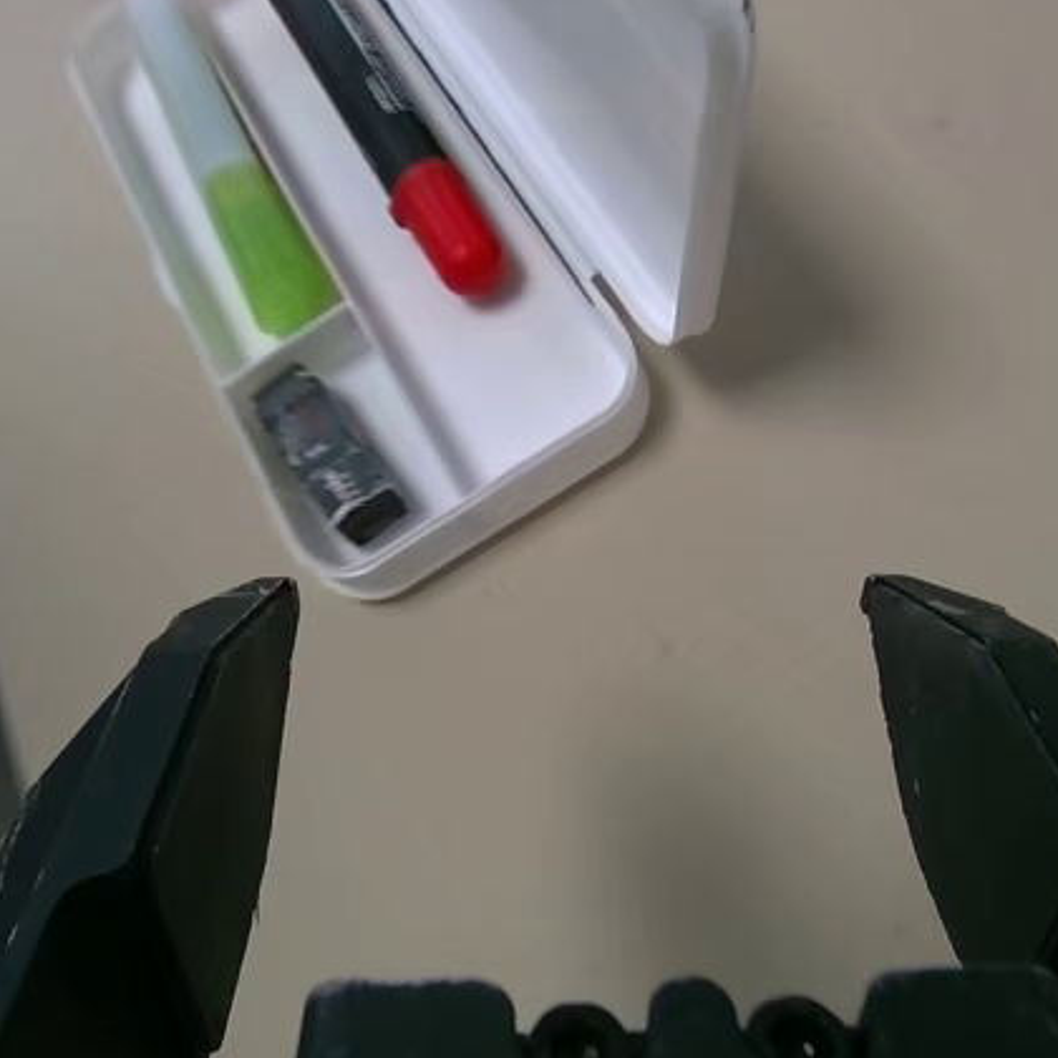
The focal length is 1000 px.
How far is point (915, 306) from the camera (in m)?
0.207
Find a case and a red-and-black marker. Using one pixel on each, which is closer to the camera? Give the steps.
Case: pixel (580, 79), depth ~ 19.2 cm
Red-and-black marker: pixel (434, 205), depth ~ 22.8 cm
Depths: 19.2 < 22.8
Closer: case
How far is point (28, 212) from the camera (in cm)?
28.6
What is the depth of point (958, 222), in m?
0.209
